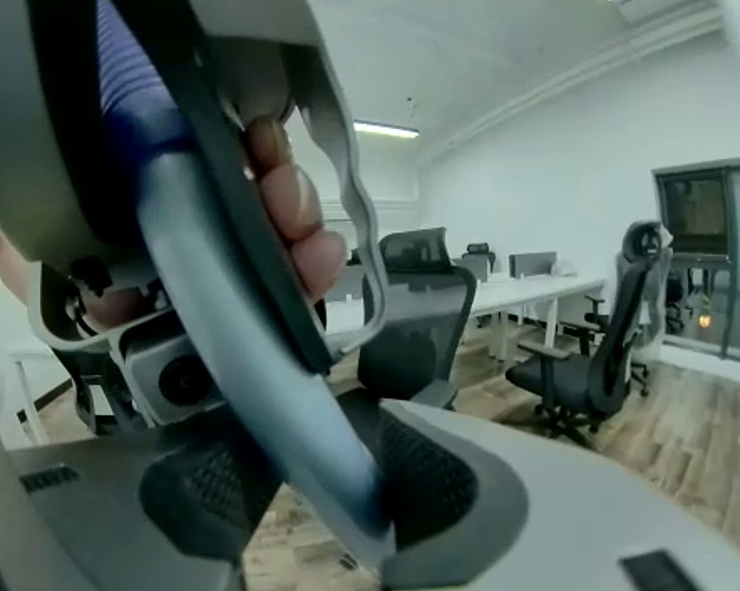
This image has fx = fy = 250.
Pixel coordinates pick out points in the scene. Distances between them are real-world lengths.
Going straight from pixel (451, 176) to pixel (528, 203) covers 1.62 m.
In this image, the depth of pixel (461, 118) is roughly 3.68 m.
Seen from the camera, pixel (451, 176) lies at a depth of 4.29 m.
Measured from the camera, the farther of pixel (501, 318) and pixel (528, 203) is pixel (528, 203).
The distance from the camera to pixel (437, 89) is 3.17 m.
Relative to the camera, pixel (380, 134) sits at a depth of 4.54 m.
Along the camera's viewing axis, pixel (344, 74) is 2.79 m out.
